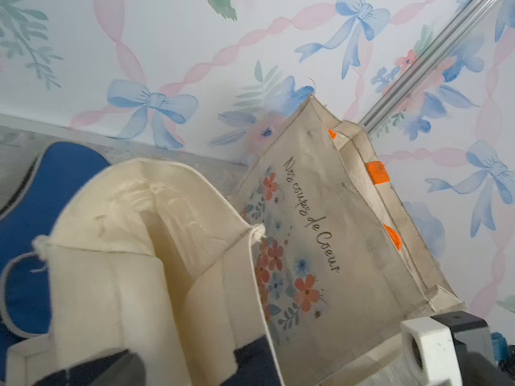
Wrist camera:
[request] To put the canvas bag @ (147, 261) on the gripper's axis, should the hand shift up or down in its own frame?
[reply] It's down in the gripper's frame.
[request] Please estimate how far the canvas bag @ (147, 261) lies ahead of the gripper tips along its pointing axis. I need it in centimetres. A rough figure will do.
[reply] 8 cm.
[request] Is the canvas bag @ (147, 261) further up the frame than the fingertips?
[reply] Yes.
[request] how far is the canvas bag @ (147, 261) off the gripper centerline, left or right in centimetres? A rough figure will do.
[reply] About 9 cm to the left.
